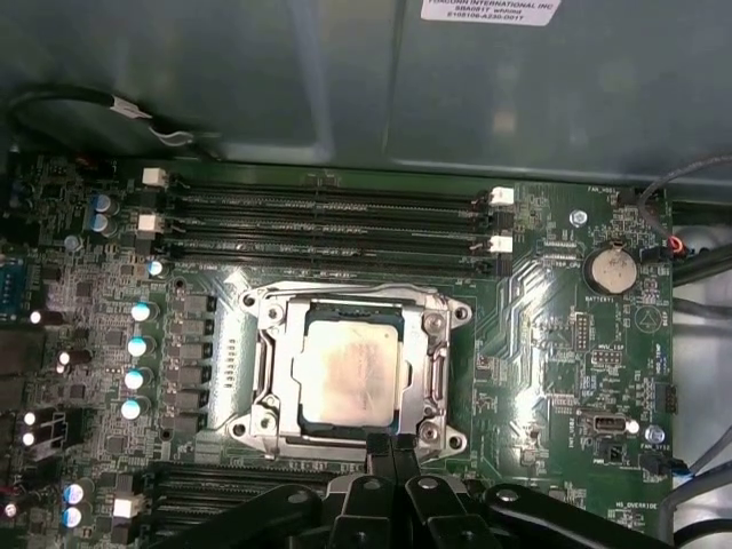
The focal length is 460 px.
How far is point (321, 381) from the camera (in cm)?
19.1
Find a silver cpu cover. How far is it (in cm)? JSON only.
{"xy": [355, 357], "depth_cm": 19.1}
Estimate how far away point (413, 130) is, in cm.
17.0
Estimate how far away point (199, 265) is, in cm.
20.3
